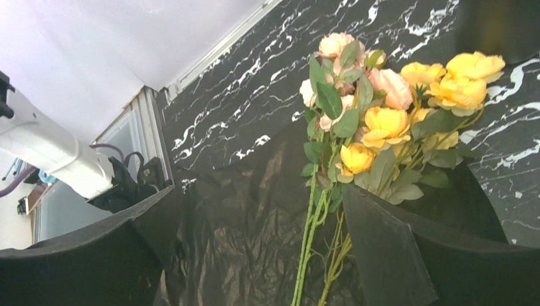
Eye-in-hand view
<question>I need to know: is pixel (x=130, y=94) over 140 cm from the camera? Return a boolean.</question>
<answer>False</answer>
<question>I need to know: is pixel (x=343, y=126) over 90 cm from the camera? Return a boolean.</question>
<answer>False</answer>
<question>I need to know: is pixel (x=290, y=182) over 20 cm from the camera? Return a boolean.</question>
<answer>True</answer>
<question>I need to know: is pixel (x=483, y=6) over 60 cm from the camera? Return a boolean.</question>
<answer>False</answer>
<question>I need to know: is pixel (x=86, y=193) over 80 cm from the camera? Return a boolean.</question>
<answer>False</answer>
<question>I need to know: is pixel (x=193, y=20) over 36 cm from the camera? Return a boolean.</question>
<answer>True</answer>
